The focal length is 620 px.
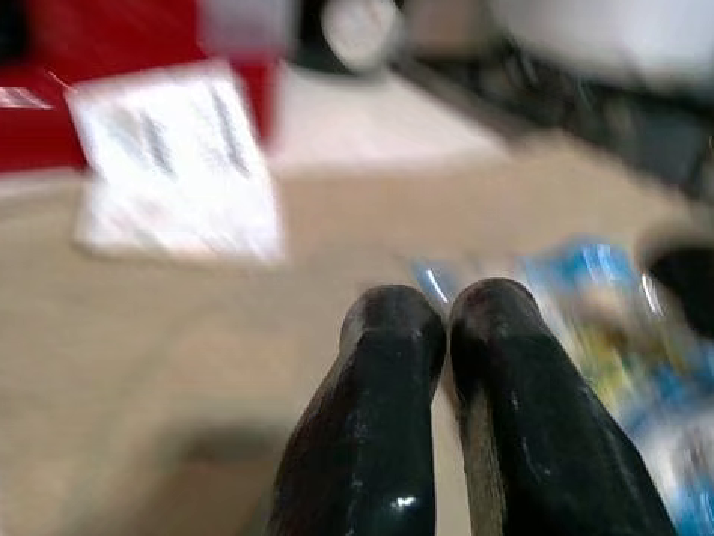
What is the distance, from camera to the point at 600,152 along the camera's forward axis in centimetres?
39.8

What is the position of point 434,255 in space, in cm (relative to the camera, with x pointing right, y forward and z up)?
(3.4, 26.5, 0.5)

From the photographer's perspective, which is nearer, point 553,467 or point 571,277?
point 553,467

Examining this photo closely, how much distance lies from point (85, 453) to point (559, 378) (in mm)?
132

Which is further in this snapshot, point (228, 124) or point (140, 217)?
point (228, 124)

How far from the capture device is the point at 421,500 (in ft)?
0.193

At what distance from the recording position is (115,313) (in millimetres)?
205

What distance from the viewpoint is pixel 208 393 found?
0.181 meters

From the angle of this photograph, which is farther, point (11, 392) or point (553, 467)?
point (11, 392)

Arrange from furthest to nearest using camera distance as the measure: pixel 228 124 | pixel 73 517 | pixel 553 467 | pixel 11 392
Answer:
1. pixel 228 124
2. pixel 11 392
3. pixel 73 517
4. pixel 553 467

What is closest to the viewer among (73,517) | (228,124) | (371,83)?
(73,517)

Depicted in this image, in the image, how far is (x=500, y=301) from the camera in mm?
91

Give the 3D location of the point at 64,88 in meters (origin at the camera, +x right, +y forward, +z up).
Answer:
(-0.123, 0.262, 0.076)

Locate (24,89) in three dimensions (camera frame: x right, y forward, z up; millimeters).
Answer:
(-136, 256, 73)

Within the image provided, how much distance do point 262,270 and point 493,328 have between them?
164 mm

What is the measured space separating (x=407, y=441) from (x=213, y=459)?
112 millimetres

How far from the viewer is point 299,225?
10.64 inches

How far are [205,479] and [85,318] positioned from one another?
77 millimetres

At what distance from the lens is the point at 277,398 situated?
182 mm

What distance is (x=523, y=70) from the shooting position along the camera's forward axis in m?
0.520

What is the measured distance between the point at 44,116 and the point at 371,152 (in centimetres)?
17.4

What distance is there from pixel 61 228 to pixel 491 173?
0.229 metres

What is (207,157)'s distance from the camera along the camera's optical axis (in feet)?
0.946
